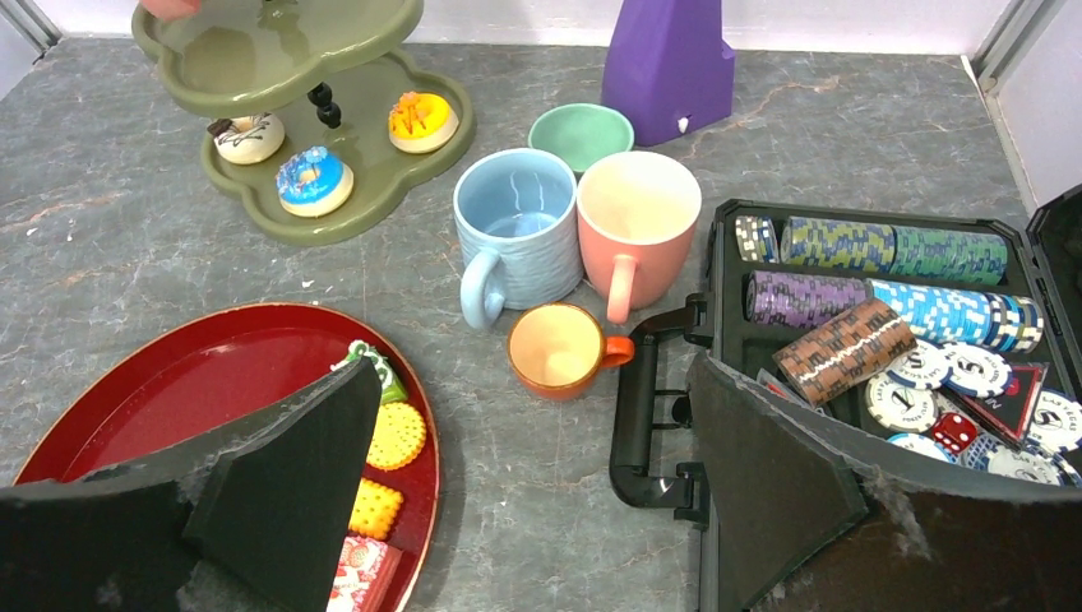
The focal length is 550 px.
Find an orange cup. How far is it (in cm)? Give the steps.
Location: (555, 347)
Opposite edges: (515, 322), (595, 375)
Size in the image = √((595 − 515)² + (375 − 322)²) = 96 px
Physical size ≈ 6.6 cm
Depth = focal length × physical size / size in the image = 550 × 6.6 / 96 = 37.8 cm
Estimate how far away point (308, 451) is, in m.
0.103
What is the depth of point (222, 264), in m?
0.501
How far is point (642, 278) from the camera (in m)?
0.376
